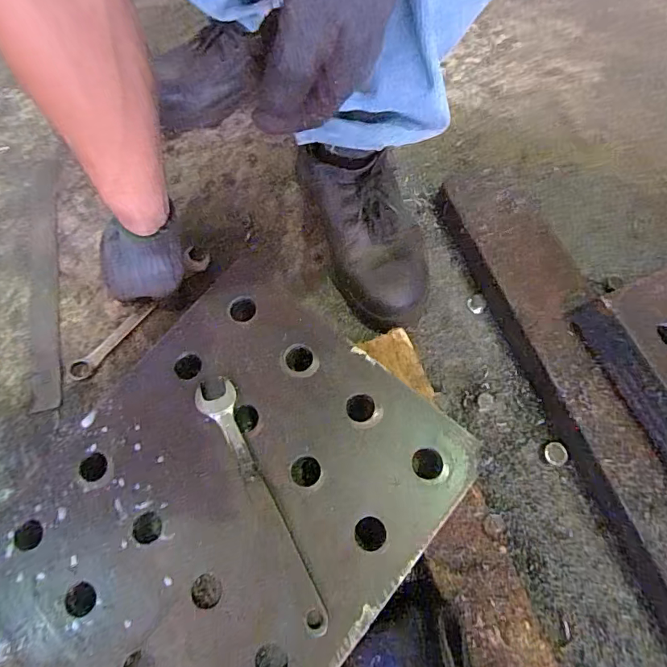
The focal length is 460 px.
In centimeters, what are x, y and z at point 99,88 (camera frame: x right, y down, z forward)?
(-14.8, -15.5, 29.1)

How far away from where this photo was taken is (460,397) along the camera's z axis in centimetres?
51.6

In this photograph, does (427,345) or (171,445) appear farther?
(427,345)

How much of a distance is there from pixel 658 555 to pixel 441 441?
9.25 inches

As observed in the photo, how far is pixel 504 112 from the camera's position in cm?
65.5

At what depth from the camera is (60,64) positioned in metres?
0.27

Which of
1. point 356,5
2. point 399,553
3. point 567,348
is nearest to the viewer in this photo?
point 356,5

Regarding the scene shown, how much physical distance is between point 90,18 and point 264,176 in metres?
0.34

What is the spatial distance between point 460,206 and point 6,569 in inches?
22.65

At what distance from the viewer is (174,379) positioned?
1.419 feet

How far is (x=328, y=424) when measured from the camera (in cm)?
41.2

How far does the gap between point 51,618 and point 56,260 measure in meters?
0.38

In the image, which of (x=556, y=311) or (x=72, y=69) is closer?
(x=72, y=69)

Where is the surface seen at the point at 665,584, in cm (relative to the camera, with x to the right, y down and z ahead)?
(30.2, 22.8, 41.9)

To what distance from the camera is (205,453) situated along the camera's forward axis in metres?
0.41

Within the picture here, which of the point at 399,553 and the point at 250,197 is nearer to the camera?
the point at 399,553

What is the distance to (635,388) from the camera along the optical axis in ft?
1.49

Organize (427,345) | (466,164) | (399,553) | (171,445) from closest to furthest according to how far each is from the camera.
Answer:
(399,553)
(171,445)
(427,345)
(466,164)

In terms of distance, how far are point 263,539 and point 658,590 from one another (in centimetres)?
36.6

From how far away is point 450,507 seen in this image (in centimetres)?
38.2

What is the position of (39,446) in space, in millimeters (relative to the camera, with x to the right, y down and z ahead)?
(-303, 117, 476)

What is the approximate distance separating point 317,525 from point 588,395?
30.3cm

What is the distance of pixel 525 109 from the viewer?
66.1cm
